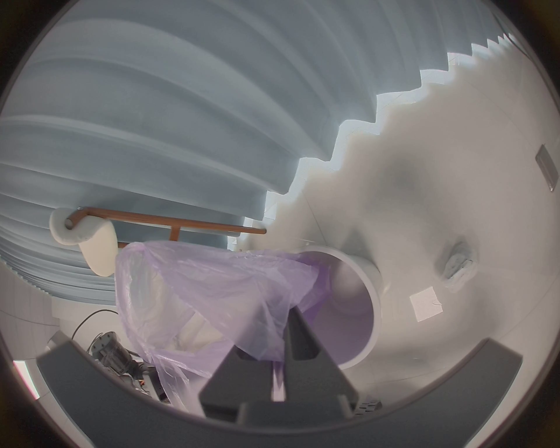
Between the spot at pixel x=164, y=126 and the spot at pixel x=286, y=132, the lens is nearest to the spot at pixel x=164, y=126.
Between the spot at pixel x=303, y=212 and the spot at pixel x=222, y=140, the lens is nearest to the spot at pixel x=222, y=140.
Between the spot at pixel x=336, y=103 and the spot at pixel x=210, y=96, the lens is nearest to the spot at pixel x=210, y=96.
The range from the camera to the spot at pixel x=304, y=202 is 553 millimeters.
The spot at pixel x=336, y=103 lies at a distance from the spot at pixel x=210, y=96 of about 338 millimeters.
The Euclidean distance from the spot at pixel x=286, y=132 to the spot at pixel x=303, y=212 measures 281 millimeters.
